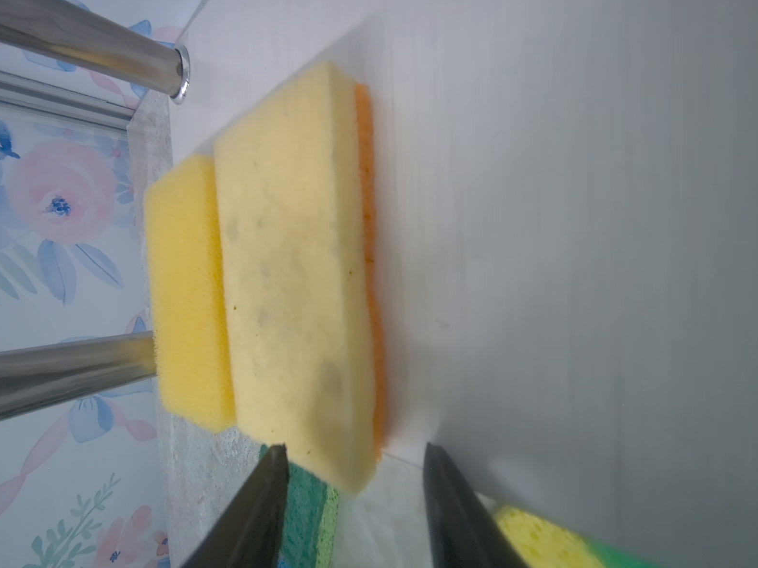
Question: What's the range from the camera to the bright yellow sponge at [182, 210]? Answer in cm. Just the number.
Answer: 15.1

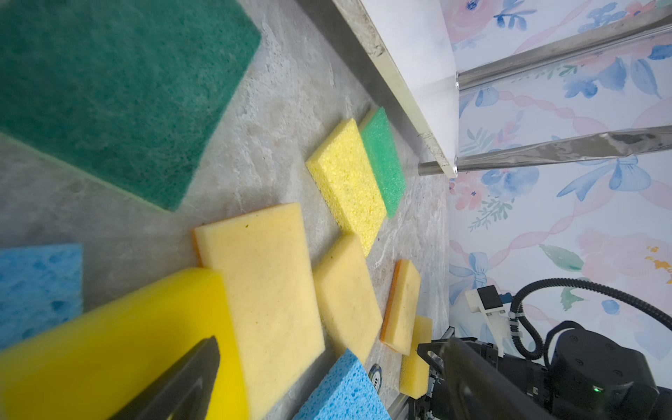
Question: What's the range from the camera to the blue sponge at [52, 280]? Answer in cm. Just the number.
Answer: 8.3

